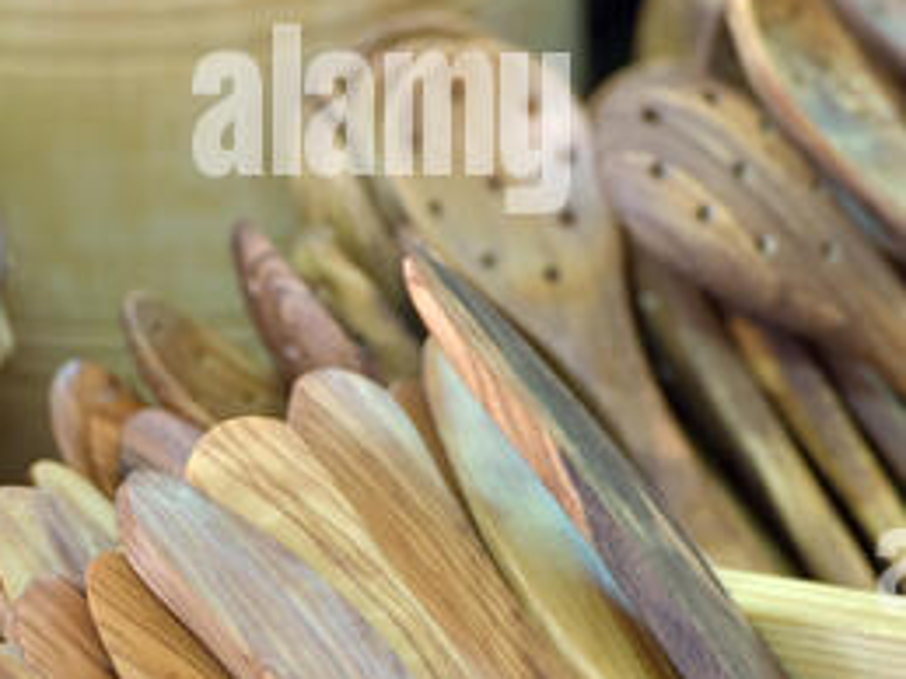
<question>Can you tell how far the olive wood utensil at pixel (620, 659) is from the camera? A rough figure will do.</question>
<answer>Roughly 650 mm from the viewpoint.</answer>
